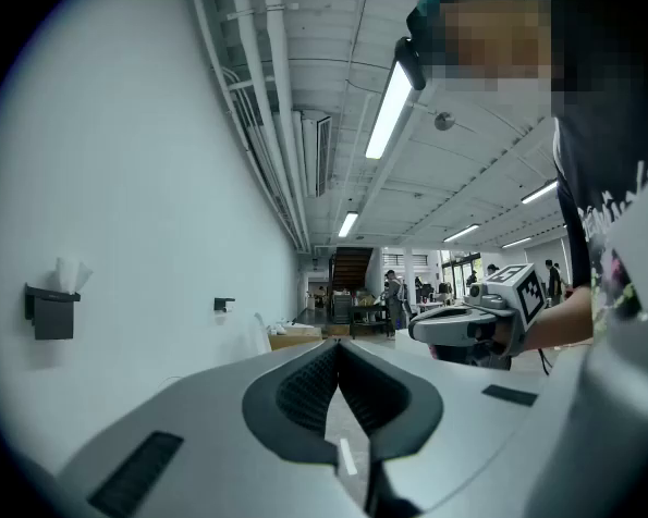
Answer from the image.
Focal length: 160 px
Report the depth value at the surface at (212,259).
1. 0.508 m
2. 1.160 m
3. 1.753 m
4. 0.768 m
2
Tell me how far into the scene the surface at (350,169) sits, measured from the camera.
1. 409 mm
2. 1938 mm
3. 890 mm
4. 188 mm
2
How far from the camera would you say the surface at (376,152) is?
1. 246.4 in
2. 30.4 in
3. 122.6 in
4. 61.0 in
4
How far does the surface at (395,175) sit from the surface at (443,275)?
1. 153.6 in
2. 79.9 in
1
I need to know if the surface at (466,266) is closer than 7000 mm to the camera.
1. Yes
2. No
1
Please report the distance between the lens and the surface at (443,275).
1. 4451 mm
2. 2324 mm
1
